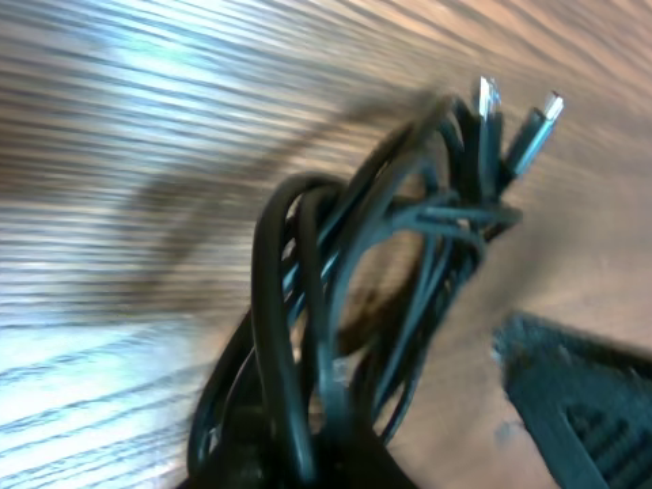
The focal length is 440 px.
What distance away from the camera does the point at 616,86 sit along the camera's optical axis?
23.4cm

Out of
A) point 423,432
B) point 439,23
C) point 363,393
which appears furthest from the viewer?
point 423,432

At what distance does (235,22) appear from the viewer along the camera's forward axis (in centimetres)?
12.9

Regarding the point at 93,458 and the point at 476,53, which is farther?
the point at 476,53

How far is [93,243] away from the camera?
126 millimetres

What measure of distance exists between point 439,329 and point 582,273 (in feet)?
0.376

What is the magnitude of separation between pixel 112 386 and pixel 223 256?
0.056 m

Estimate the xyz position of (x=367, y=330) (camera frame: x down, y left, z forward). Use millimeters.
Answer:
(37, -18, 191)

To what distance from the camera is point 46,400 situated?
132mm

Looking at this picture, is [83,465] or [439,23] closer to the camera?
[83,465]

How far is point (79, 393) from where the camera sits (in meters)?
0.136

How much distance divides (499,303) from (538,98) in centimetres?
10.3

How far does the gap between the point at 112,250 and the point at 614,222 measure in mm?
280

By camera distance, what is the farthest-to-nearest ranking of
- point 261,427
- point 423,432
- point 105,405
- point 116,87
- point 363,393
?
point 423,432 → point 363,393 → point 105,405 → point 116,87 → point 261,427

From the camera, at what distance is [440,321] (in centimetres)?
20.3

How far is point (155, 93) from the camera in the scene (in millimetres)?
123

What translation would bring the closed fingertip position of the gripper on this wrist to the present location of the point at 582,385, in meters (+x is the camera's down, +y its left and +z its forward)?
(0.004, -0.075, 0.027)

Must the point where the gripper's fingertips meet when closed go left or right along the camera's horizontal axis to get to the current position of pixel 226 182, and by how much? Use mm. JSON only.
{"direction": "left", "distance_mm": 27}

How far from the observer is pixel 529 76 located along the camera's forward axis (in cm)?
19.9

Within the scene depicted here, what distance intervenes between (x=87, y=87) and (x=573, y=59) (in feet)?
0.685

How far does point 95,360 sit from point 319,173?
96 millimetres

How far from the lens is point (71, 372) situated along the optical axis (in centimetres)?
13.3

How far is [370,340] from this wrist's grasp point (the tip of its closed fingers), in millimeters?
102

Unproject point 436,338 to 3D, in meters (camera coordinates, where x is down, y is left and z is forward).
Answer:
(0.046, -0.054, 0.219)

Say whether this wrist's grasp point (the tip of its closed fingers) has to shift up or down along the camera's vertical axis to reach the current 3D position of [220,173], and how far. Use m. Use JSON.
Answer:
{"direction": "up", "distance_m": 0.057}

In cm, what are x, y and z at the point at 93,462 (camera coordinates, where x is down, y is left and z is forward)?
(7.4, 7.9, 14.6)

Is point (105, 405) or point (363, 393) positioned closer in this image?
point (105, 405)
